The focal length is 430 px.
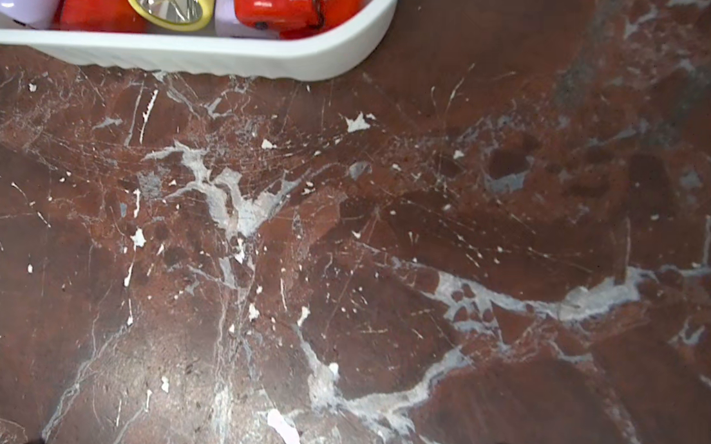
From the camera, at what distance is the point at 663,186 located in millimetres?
225

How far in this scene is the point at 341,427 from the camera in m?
0.230

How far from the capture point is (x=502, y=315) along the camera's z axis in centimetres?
22.7

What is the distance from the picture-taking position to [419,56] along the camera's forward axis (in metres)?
0.235

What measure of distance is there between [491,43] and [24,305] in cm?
31.0

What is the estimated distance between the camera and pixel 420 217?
23.2 centimetres

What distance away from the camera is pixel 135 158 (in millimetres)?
244

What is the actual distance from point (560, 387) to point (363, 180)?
0.126m

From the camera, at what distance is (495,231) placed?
0.229 m

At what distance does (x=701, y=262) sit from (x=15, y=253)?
0.368 m

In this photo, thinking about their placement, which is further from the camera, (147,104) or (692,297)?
(147,104)

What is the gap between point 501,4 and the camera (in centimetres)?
23.3

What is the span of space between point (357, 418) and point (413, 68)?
17.0 centimetres

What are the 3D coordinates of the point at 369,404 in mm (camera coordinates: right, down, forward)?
(5, 87, 229)

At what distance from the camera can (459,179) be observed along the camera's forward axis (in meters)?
0.231

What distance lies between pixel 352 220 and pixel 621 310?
12.4 cm

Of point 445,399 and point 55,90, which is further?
point 55,90

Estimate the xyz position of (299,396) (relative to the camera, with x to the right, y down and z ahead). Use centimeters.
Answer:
(-3.2, 8.7, 23.2)

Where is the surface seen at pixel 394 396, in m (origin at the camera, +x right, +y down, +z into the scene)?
(0.017, 0.082, 0.229)

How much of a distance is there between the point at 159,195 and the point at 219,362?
98mm
